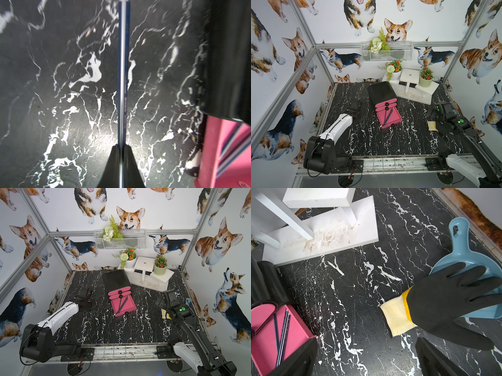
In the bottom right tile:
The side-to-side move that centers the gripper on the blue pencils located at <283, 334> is 10.1 inches left.
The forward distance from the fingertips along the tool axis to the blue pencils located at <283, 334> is 6.2 inches.
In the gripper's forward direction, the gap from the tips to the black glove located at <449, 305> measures 4.5 inches.
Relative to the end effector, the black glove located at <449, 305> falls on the right.
